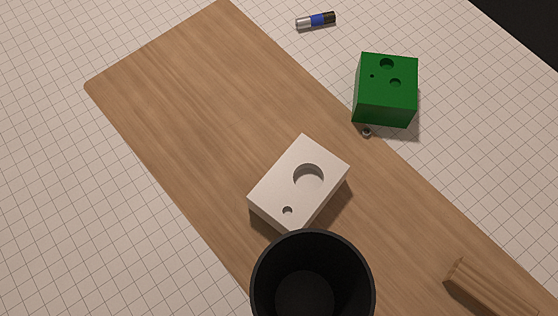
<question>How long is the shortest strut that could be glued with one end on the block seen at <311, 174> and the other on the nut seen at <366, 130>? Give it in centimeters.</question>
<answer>5cm</answer>
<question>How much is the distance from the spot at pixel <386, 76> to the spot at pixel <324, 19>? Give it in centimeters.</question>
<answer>13cm</answer>
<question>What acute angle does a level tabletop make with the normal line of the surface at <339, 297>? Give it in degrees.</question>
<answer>7 degrees</answer>
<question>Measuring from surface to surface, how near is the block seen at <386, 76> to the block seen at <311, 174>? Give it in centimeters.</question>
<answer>6cm</answer>
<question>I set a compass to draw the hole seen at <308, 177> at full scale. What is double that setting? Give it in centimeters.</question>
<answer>3cm</answer>
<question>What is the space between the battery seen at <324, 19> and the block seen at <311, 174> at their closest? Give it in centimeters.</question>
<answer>16cm</answer>
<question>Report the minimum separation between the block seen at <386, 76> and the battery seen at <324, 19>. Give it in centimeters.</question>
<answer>8cm</answer>
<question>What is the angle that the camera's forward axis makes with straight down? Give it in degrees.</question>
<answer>24 degrees</answer>
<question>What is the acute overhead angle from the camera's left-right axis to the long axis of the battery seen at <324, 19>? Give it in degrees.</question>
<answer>15 degrees</answer>
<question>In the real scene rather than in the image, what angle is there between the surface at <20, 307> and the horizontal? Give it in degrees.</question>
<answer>0 degrees</answer>
